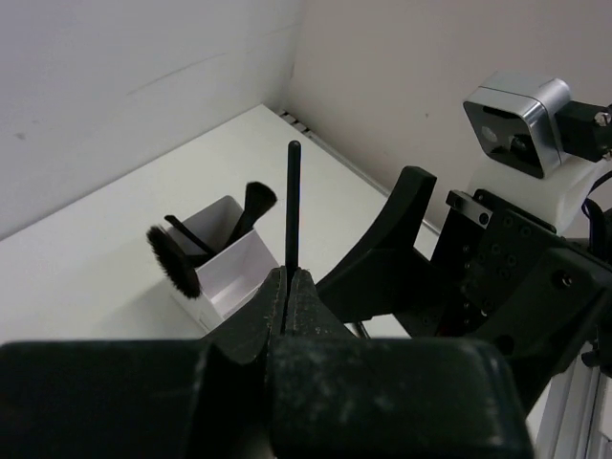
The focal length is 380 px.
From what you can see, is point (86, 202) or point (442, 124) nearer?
point (86, 202)

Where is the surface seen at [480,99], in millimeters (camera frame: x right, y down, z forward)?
(79, -60, 172)

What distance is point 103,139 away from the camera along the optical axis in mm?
497

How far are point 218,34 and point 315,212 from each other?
30.6 centimetres

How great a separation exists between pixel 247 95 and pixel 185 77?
16.9 centimetres

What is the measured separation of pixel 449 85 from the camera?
0.58 meters

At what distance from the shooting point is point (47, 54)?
0.37 metres

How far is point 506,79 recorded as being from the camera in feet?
0.56

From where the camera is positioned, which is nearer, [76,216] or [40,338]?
[40,338]

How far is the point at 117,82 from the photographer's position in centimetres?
45.7

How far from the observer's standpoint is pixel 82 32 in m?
0.39

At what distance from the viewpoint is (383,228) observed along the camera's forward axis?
0.23 meters

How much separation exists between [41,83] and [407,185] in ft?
1.30

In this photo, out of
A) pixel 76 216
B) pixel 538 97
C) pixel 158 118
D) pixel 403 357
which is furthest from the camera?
pixel 158 118

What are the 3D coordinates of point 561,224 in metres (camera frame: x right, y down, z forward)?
(0.115, -0.003, 0.170)

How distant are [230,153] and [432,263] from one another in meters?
0.51

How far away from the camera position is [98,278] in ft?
1.55

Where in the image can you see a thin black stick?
[294,201]
